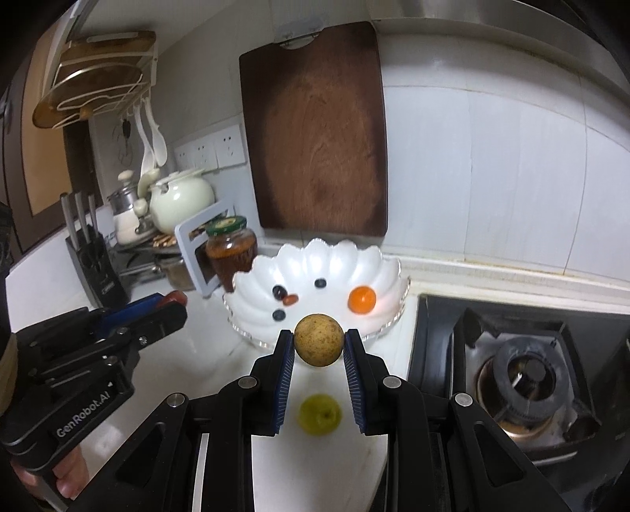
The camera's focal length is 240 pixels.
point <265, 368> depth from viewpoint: 8.8 centimeters
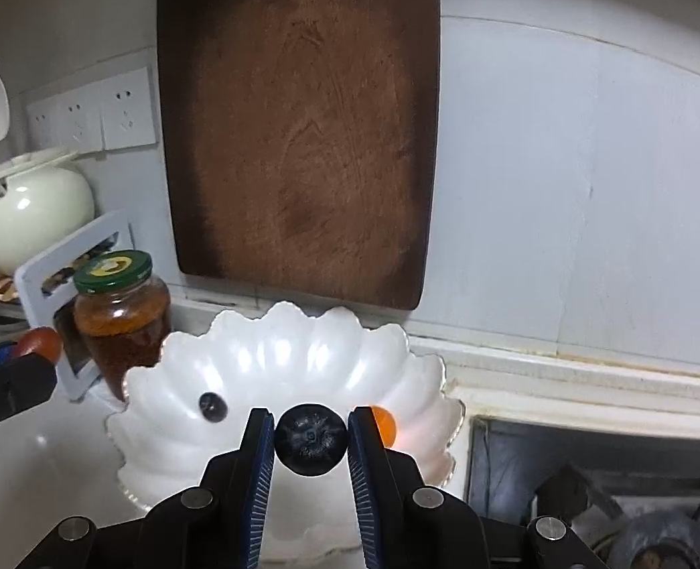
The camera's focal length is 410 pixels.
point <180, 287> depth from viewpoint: 49.8 centimeters
